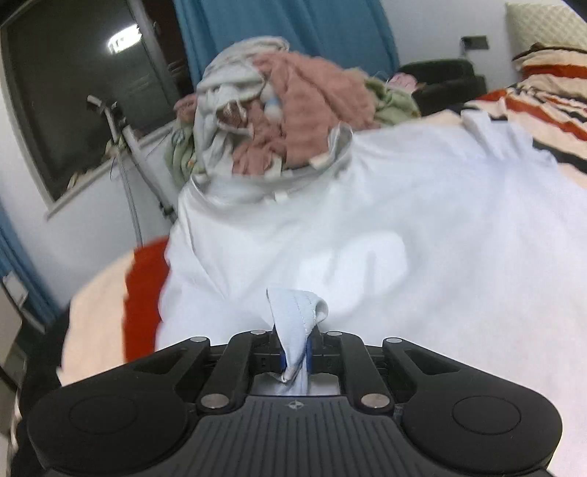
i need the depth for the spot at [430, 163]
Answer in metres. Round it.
0.31 m

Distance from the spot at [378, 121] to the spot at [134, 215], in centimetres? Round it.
109 cm

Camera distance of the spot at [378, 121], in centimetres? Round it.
98 cm

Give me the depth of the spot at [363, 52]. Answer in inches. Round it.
55 in

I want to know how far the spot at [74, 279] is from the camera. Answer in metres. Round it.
1.13 m

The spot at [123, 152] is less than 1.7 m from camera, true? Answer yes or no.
Yes

